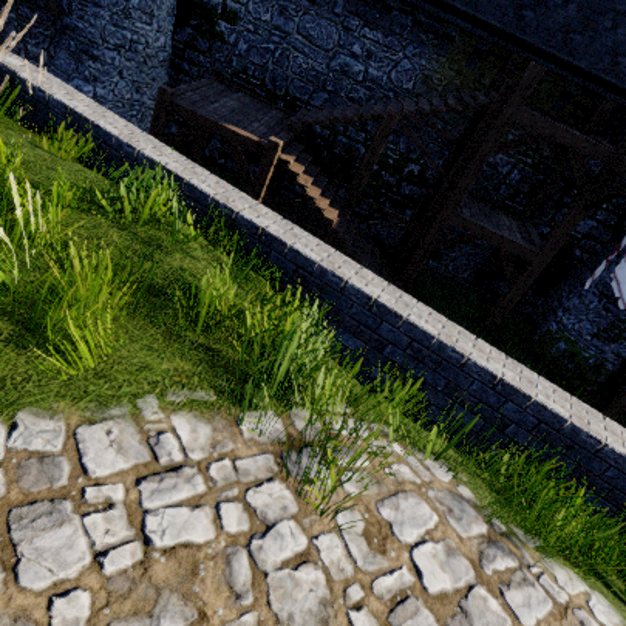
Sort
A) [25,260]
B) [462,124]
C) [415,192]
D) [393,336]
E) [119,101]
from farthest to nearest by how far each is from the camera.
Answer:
[415,192]
[462,124]
[119,101]
[393,336]
[25,260]

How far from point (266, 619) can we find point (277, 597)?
0.39 feet

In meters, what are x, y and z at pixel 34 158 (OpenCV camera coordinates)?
(-2.79, -1.55, 4.80)

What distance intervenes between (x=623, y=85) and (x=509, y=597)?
15.9 metres

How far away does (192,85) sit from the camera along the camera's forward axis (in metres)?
13.4

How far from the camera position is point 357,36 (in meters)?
15.2

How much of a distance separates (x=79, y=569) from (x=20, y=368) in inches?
49.2

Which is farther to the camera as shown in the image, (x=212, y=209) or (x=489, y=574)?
(x=212, y=209)

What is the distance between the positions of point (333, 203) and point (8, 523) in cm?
1264

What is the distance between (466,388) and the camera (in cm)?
535

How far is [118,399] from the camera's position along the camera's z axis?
9.79ft

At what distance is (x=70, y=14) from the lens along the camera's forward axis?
45.1 feet

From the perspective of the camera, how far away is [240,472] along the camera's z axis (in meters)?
2.94

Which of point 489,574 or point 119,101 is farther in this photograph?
point 119,101

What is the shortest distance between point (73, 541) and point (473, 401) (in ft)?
13.7

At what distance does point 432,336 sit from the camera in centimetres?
527

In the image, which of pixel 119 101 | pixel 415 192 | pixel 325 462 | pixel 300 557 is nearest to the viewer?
pixel 300 557

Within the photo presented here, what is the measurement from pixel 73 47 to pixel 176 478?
15.8 meters

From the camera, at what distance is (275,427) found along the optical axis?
3.33m

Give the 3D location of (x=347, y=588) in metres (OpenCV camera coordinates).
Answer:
(0.17, 1.45, 2.68)

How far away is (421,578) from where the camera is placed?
115 inches

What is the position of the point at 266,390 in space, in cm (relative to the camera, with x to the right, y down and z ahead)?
(-34, 55, 357)
